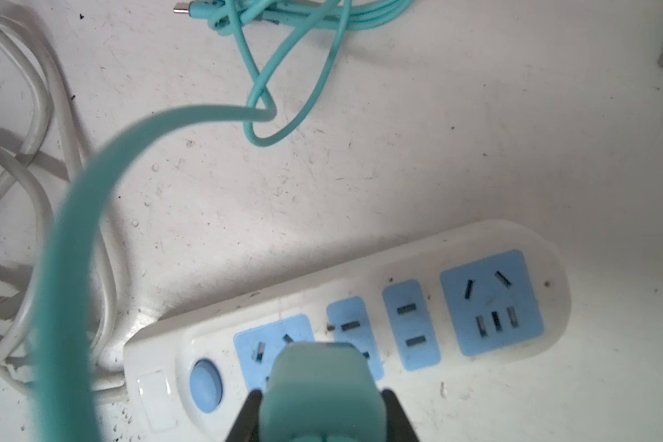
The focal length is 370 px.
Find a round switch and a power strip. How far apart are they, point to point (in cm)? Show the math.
Round switch: pixel (205, 385), depth ≈ 15.9 cm
Power strip: pixel (491, 302), depth ≈ 15.0 cm
Offset in the image plane ≈ 12.3 cm
Depth offset = 15.9 − 15.0 = 0.9 cm
Total distance = √(offset in the image plane² + depth offset²) = √(12.3² + 0.9²) = 12.3 cm
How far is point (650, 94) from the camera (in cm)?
17.0
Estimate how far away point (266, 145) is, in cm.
18.2
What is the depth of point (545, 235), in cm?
17.5
